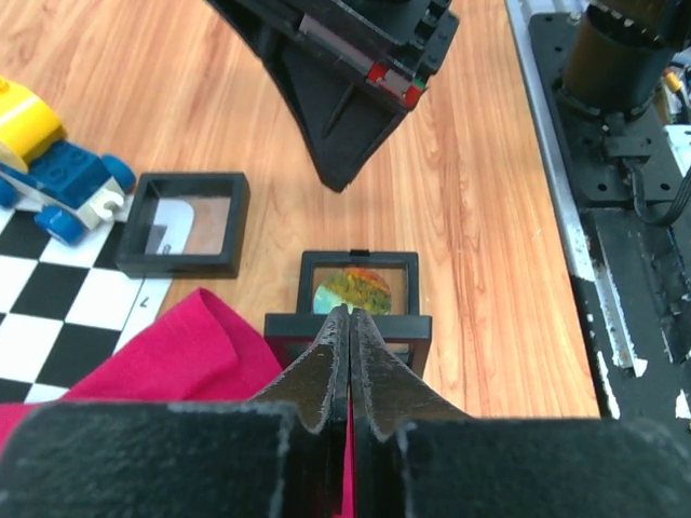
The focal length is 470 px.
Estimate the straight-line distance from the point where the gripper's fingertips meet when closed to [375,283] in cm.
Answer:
12.5

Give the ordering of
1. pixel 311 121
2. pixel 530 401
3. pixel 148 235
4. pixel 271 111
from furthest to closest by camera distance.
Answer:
pixel 271 111, pixel 148 235, pixel 530 401, pixel 311 121

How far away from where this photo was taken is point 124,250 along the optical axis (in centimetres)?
27.9

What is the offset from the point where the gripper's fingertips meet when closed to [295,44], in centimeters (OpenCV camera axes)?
(-2.2, -10.5, 3.9)

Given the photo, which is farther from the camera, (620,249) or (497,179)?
(497,179)

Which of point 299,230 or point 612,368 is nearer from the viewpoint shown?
point 612,368

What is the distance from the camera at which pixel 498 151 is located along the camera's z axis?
1.077 feet

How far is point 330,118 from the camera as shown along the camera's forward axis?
20.7cm

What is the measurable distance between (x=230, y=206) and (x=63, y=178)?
0.311ft

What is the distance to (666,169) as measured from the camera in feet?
0.99

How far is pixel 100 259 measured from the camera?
0.978 ft

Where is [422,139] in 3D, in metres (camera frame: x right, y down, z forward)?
(0.056, -0.086, 0.337)

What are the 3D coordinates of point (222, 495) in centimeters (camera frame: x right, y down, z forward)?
(-0.8, 1.6, 3.1)

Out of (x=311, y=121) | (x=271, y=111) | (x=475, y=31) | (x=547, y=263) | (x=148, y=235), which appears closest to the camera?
(x=311, y=121)

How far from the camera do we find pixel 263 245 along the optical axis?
29.8 cm

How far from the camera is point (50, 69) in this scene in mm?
398

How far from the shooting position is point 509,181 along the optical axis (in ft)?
1.03

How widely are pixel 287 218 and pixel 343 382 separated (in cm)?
22.7

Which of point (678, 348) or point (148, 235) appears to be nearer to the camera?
point (678, 348)

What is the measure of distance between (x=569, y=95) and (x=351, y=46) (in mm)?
234

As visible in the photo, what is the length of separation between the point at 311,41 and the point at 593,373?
21.8cm

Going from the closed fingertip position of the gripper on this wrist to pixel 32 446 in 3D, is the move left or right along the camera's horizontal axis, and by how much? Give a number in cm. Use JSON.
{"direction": "left", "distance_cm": 2.4}

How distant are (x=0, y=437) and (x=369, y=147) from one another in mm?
226

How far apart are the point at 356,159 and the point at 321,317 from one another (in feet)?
0.27

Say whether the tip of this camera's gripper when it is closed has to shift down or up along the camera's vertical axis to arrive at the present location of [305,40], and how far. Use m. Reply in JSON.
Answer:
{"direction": "up", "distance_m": 0.096}

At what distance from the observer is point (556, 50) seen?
1.218ft

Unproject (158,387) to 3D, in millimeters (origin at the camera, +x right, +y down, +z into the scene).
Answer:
(-96, 66, 240)
